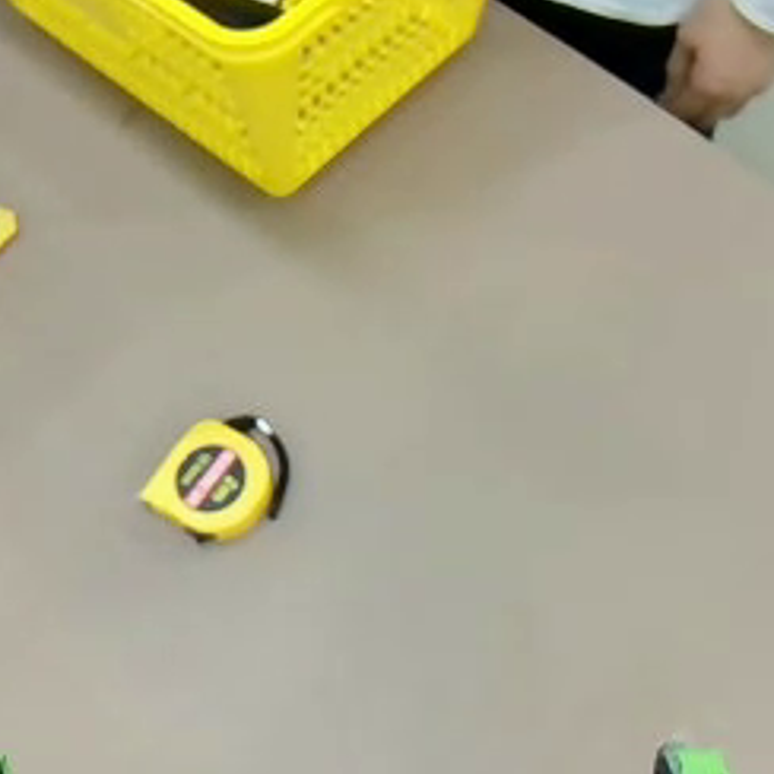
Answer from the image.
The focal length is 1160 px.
the tape measure at [220, 480] width (real) (centimeters):
6.4
the tape measure at [220, 480] distance to camera (centimeters):
61.1
